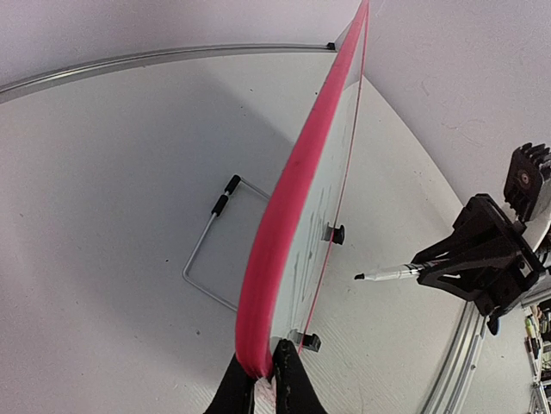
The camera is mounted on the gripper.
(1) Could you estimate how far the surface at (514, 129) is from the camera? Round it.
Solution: 57 cm
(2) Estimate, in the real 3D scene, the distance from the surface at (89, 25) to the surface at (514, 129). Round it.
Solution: 96 cm
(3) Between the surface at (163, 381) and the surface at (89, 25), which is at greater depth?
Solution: The surface at (89, 25)
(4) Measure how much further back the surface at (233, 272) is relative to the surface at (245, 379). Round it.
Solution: 26 cm
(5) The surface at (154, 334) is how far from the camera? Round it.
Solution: 25 cm
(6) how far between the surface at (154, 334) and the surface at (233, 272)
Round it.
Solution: 11 cm
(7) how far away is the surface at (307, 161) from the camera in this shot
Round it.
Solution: 6 cm
